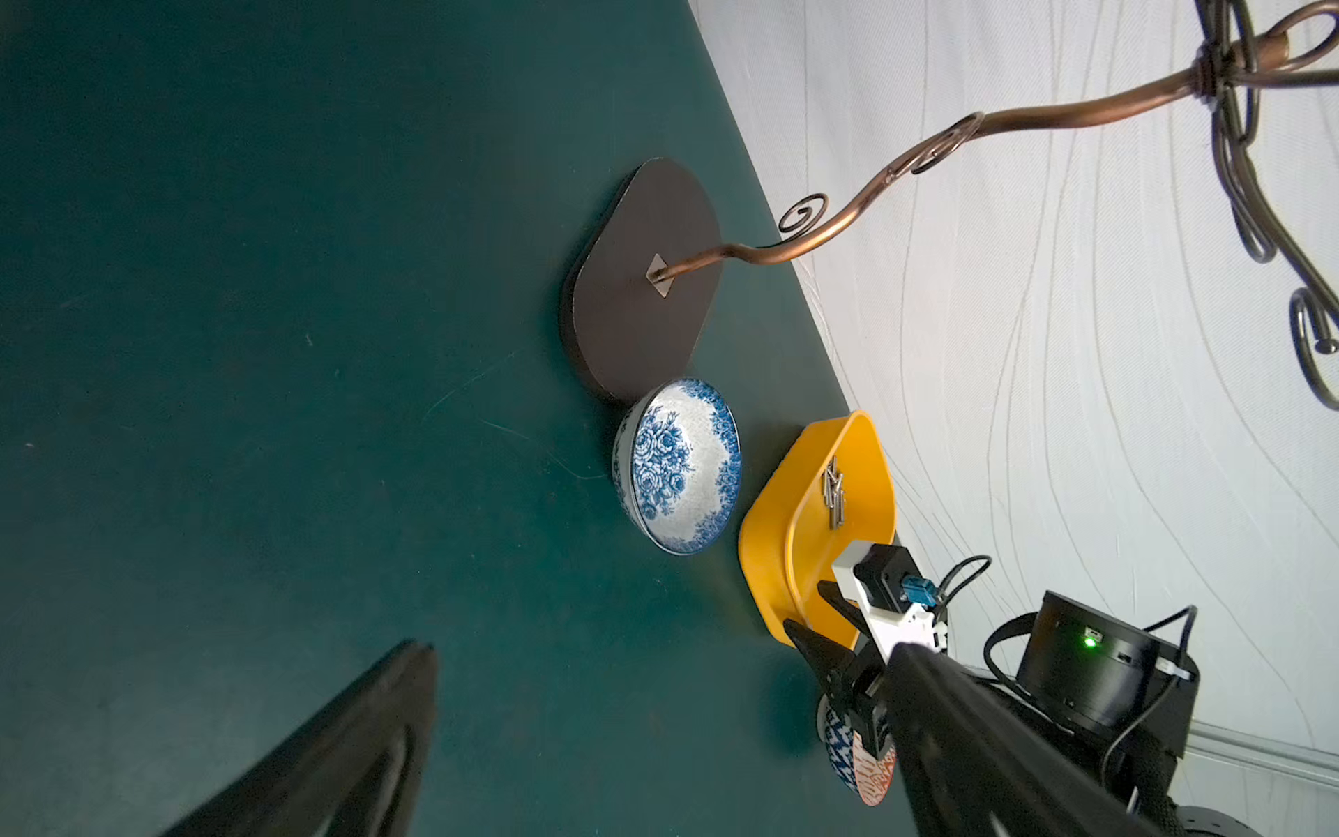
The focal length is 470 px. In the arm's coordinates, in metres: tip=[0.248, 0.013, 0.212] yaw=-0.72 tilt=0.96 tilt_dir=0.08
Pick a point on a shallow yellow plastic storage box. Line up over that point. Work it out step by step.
Shallow yellow plastic storage box: at (778, 568)
Where the gripper would land: (382, 561)
Gap right in the picture ~ 0.287 m
Gap up in the picture ~ -0.029 m
Picture right, in the arm's axes = (cos(yaw), sin(yaw)) = (cos(-0.72), sin(-0.72)) = (0.752, -0.659)
Picture up, in the arm's axes = (-sin(yaw), cos(yaw)) = (0.659, 0.752)
Move = gap right * picture right + gap up * picture up = 0.287 * (0.752, -0.659) + (-0.029) * (0.659, 0.752) = (0.197, -0.211) m
Target = tip + move = (0.248, 0.013) + (0.197, -0.211) = (0.445, -0.198) m
Distance to move = sqrt(0.197**2 + (-0.211)**2) = 0.289 m
Lined up before moving (within 0.02 m)? 0.289 >= 0.02, so no
